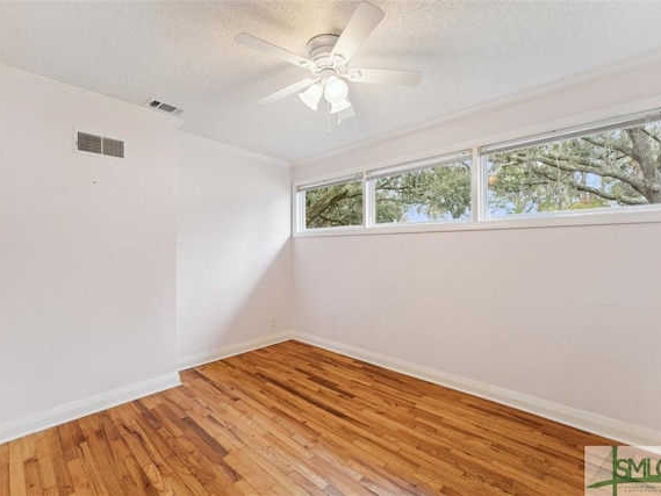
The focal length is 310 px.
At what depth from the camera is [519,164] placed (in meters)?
2.54

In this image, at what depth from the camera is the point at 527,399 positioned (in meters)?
2.37

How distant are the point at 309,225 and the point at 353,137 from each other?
1.40 meters

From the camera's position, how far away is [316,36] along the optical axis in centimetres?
172

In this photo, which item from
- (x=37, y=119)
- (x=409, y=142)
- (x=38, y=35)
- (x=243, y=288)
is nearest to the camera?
(x=38, y=35)

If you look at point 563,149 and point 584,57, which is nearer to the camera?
point 584,57

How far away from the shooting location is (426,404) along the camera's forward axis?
2.47 metres

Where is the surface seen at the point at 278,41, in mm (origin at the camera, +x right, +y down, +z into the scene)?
(-301, -1196, 1795)

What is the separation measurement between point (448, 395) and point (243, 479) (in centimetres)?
174

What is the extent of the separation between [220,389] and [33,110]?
253 cm

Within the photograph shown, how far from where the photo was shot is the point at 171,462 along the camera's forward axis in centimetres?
183

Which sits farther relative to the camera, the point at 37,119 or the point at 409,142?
the point at 409,142

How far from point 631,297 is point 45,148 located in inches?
162

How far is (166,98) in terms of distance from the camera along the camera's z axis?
2.46m

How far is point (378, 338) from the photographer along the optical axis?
3.33m

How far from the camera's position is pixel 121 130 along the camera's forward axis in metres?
2.57

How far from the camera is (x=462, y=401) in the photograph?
2521 millimetres

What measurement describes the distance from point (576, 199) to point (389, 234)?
1.56m

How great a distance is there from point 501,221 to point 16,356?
12.0 ft

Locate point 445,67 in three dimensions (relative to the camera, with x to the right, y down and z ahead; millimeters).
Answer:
(764, -1195, 2051)

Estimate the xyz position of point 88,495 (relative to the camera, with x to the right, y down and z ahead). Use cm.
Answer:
(-123, 126, 159)

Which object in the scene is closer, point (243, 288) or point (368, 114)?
point (368, 114)

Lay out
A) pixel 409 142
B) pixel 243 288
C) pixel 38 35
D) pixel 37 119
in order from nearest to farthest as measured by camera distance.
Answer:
pixel 38 35, pixel 37 119, pixel 409 142, pixel 243 288
